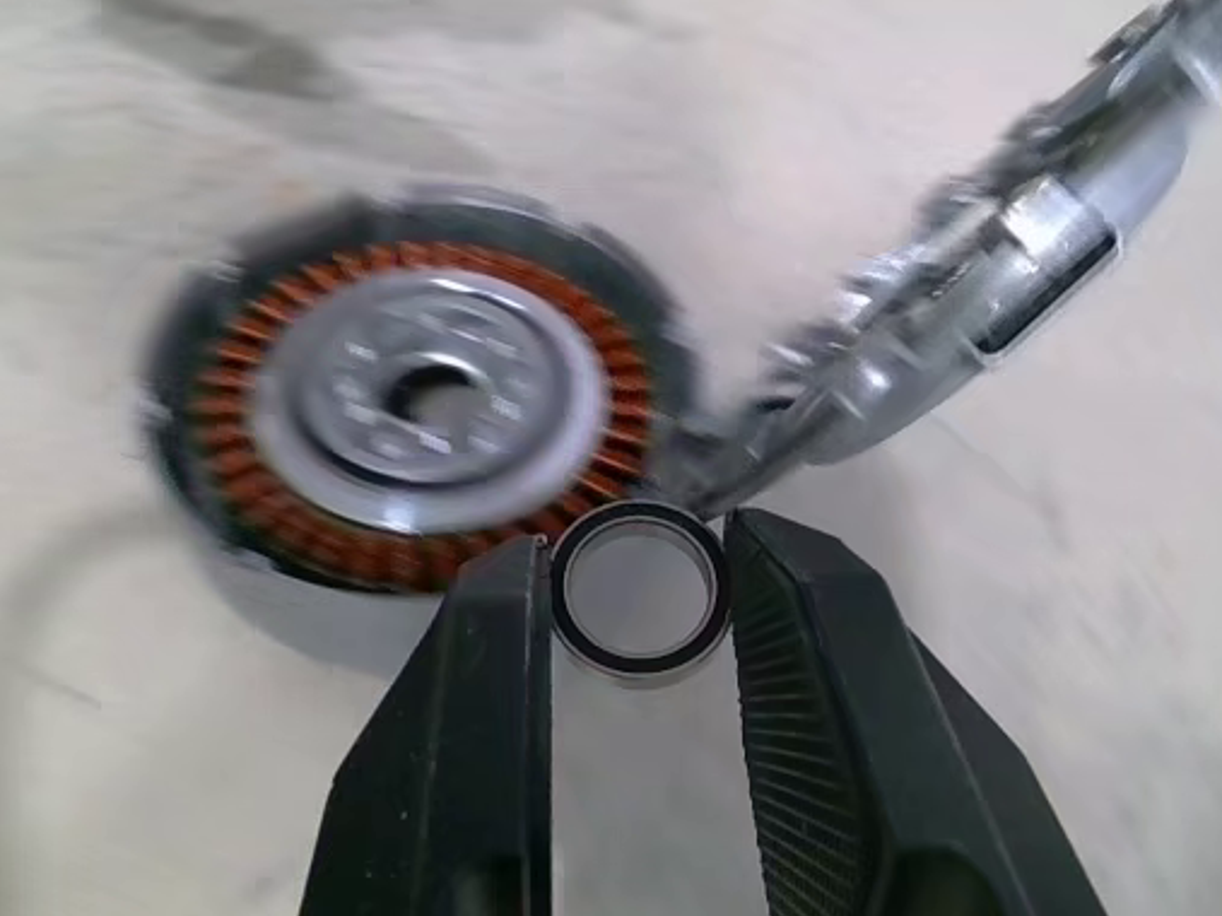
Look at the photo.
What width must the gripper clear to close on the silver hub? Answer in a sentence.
The real-world width of the silver hub is close to 0.059 metres.

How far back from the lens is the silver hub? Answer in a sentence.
The estimated depth of the silver hub from the camera is 0.160 metres.

